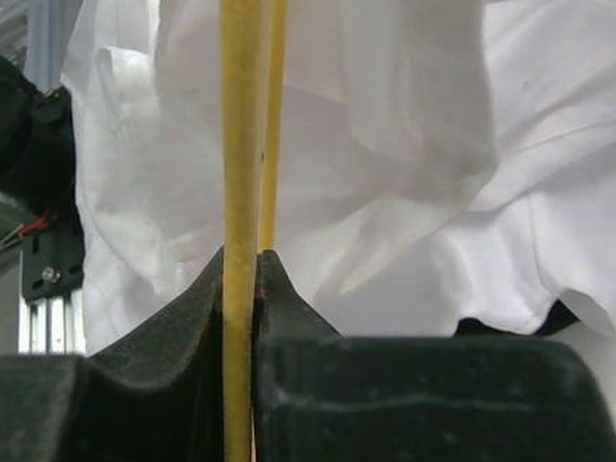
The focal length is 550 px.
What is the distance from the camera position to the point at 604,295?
0.730ft

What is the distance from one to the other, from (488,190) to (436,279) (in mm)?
47

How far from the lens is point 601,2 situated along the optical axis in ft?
0.76

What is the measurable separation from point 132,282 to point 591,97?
0.28m

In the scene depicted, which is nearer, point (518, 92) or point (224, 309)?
point (224, 309)

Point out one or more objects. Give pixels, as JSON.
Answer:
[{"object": "hanger", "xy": [246, 71]}]

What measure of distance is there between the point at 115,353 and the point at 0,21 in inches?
25.30

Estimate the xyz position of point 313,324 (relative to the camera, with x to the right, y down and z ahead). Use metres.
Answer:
(0.001, 0.015, 0.092)

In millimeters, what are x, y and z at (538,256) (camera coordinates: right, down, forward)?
(97, 10, 239)

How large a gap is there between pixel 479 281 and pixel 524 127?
2.80 inches

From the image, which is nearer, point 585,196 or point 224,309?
point 224,309

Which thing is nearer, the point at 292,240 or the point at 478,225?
the point at 292,240

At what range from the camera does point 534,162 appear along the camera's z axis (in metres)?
0.25

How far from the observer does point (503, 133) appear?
0.810 ft

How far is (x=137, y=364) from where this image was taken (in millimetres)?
71

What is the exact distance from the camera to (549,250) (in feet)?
0.78

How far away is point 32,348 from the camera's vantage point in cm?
39.6

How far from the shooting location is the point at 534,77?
0.780ft
